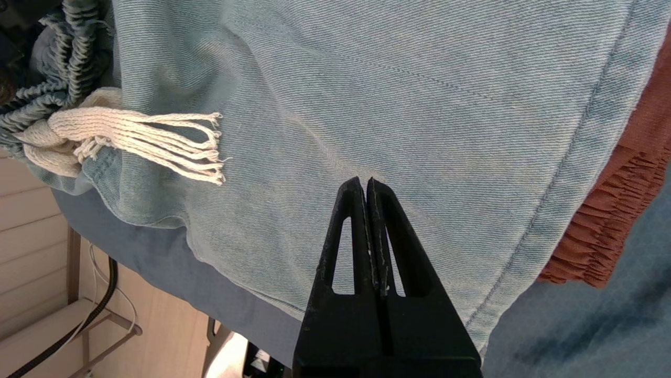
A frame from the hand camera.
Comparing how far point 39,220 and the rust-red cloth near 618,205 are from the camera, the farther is point 39,220.
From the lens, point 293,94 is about 183 millimetres away.
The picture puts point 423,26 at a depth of 155 millimetres.
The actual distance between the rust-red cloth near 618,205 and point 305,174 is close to 168 millimetres.
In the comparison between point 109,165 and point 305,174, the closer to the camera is point 305,174.
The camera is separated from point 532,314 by 240 millimetres.
